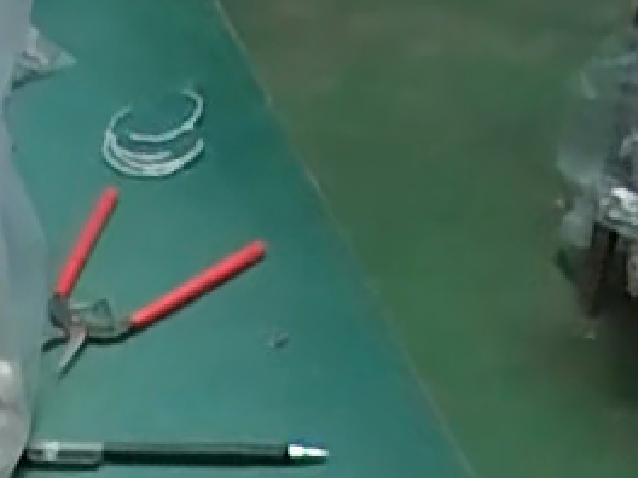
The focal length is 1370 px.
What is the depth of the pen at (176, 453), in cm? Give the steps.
Opposite edges: (23, 455), (330, 455)
Physical size across the line of sight ≈ 15.8 cm
Apparent size = 330 − 23 = 307 px
Distance from the camera = focal length × physical size ÷ apparent size = 1370 × 15.8 ÷ 307 = 70.5 cm
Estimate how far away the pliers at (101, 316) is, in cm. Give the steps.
Opposite edges: (56, 368), (267, 248)
Physical size across the line of sight ≈ 14.0 cm
Apparent size = √((267 − 56)² + (368 − 248)²) = 243 px
Distance from the camera = focal length × physical size ÷ apparent size = 1370 × 14.0 ÷ 243 = 78.9 cm
